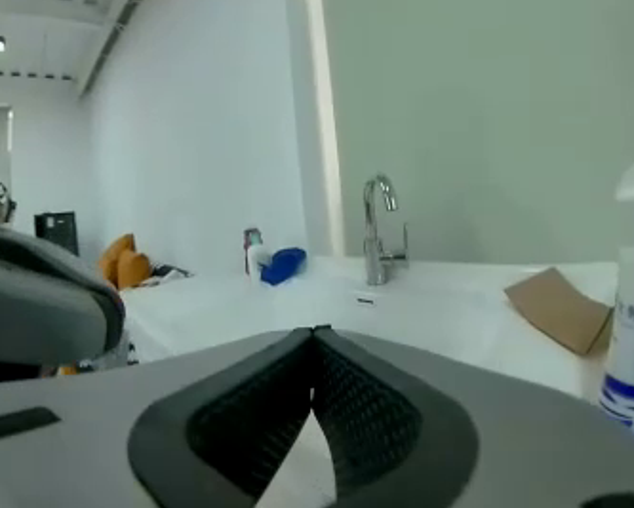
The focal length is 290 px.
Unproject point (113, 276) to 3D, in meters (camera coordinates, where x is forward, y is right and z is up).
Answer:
(1.786, -1.415, -0.217)

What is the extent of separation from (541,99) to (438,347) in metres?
0.628

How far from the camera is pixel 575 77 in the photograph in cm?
44.8

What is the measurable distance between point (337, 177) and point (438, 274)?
1.613 ft

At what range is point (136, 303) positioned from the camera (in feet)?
2.103

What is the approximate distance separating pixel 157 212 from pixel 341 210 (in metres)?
1.197

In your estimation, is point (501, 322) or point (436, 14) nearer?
point (501, 322)

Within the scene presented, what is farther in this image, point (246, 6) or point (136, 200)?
point (136, 200)

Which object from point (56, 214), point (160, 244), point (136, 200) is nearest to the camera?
point (160, 244)

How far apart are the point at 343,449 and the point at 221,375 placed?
5.4 cm

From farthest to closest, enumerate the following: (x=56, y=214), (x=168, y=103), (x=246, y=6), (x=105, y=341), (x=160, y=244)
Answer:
1. (x=56, y=214)
2. (x=160, y=244)
3. (x=168, y=103)
4. (x=246, y=6)
5. (x=105, y=341)

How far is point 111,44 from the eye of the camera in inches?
75.80

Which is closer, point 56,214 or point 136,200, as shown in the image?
point 136,200

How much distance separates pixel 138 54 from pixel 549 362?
2500 millimetres

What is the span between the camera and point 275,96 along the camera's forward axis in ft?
2.656

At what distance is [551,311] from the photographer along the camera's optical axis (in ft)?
1.294

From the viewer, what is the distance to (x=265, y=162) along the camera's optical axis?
0.898 m

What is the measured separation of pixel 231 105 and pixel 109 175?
202.4 cm

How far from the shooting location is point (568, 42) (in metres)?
0.426

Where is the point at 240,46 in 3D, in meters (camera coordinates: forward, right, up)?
(0.856, -0.294, 0.761)

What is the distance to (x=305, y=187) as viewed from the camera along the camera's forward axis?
33.00 inches

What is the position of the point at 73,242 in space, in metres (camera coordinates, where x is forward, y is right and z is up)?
(2.649, -2.712, -0.007)

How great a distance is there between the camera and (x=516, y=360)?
0.343 meters
